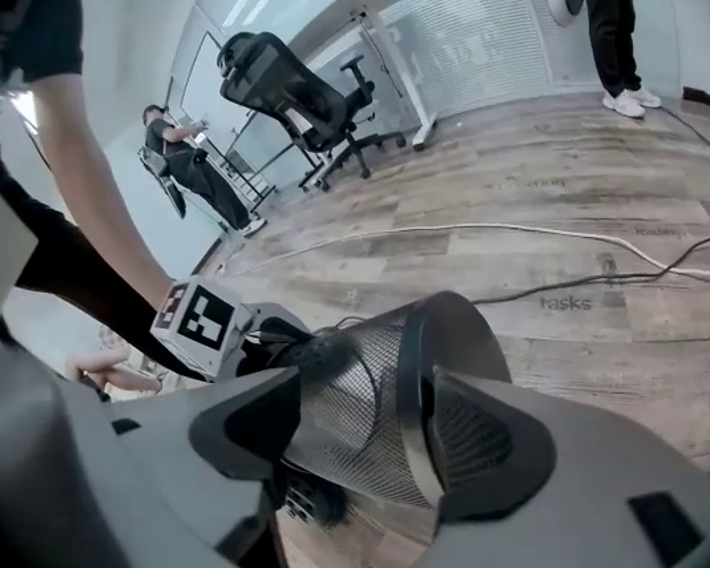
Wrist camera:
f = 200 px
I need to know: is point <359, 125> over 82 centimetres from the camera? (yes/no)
yes

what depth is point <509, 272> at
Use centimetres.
It's 36.5 centimetres away.

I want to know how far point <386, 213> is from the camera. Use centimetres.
75.6 centimetres.

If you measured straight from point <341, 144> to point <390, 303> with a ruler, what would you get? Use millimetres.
About 1440 millimetres apart.

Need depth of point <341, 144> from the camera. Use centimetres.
It's roughly 137.0 centimetres from the lens.

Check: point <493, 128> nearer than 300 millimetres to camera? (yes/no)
no

